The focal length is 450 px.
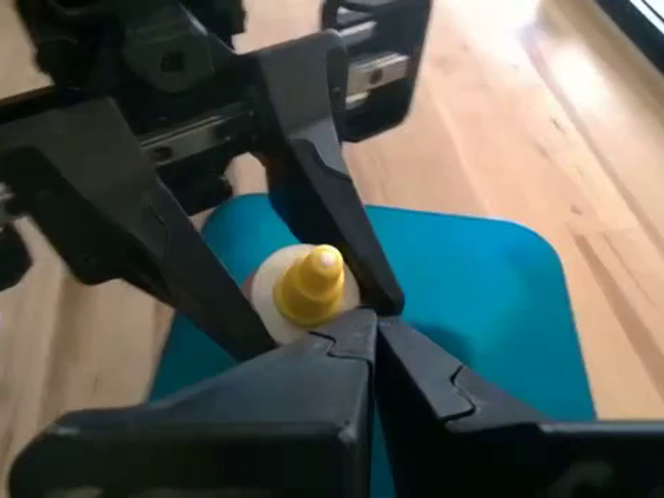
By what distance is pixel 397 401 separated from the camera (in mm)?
79

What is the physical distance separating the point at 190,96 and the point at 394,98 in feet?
0.28

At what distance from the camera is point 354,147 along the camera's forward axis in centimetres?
27.3

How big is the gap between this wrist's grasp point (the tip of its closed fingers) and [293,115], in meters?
0.06

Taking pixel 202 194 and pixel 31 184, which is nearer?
pixel 31 184

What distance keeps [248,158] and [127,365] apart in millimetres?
131

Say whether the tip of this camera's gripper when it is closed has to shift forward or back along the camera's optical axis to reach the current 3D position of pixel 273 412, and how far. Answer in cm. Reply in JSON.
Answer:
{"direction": "back", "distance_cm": 5.6}

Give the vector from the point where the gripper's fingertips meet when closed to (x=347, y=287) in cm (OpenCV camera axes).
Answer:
(-0.7, -0.9, 0.3)

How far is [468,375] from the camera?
0.234 ft

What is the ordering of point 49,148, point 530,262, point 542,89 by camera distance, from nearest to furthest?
point 49,148
point 530,262
point 542,89

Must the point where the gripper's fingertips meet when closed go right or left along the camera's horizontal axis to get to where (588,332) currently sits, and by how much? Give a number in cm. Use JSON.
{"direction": "right", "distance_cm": 11.2}

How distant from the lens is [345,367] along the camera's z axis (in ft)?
0.24

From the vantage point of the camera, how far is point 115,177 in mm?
103

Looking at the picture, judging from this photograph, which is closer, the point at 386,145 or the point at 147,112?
the point at 147,112

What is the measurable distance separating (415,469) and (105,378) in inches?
6.53

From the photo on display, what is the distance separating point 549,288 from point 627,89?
25.8cm

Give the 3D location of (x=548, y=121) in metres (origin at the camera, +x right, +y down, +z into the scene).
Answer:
(0.144, -0.085, 0.296)

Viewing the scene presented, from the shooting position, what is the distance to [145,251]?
102 millimetres

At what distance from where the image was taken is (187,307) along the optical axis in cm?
10.4

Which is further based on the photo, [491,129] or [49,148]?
[491,129]

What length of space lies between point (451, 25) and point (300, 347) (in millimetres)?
349

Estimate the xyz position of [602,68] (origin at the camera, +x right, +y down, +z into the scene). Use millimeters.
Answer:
(202, -135, 331)

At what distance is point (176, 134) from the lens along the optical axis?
5.15 inches

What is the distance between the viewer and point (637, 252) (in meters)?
0.24

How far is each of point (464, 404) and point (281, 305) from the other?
0.06 metres

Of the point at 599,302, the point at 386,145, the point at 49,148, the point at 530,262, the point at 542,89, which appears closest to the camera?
the point at 49,148

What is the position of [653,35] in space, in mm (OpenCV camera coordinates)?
(253, -168, 348)
